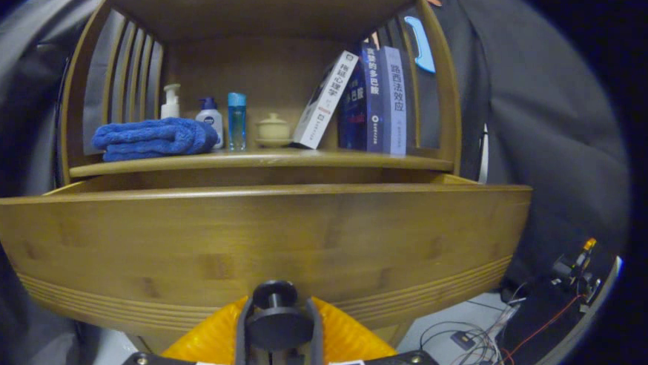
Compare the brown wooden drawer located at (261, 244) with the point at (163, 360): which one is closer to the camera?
point at (163, 360)
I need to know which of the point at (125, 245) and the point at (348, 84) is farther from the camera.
point at (348, 84)
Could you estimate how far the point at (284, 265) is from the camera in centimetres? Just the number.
14.5
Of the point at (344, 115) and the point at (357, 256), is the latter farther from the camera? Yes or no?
No
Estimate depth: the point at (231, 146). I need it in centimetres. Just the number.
50.3
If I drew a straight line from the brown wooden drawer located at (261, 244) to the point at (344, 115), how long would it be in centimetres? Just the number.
47.9
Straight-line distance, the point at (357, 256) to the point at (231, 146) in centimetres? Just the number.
43.8
